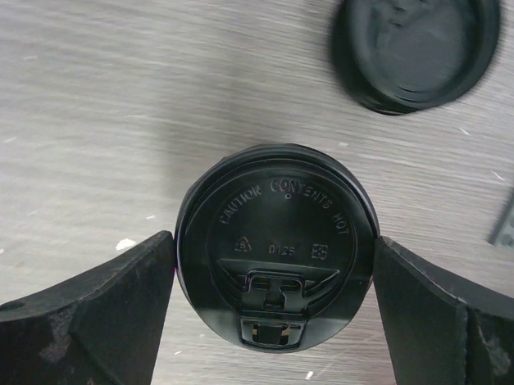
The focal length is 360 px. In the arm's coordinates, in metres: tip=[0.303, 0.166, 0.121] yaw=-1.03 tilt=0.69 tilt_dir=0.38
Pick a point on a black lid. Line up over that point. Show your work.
Black lid: at (279, 227)
Spot straight below the gripper: (273, 243)
Error right in the image ≈ 0.001 m
Error up in the image ≈ 0.010 m
Image right, in the arm's axes = (cos(yaw), sin(yaw)) = (cos(-1.03), sin(-1.03)) = (0.515, -0.857)
Image up, in the arm's axes = (-sin(yaw), cos(yaw)) = (0.857, 0.515)
Move = error right × image right + error up × image up = 0.001 × (0.515, -0.857) + 0.010 × (0.857, 0.515) = (0.009, 0.004) m
Goal = tip + move = (0.303, 0.166) + (0.009, 0.004) = (0.312, 0.170) m
Distance to move = √(0.009² + 0.004²) = 0.010 m
Lined up already (within 0.02 m)? 0.010 < 0.02, so yes
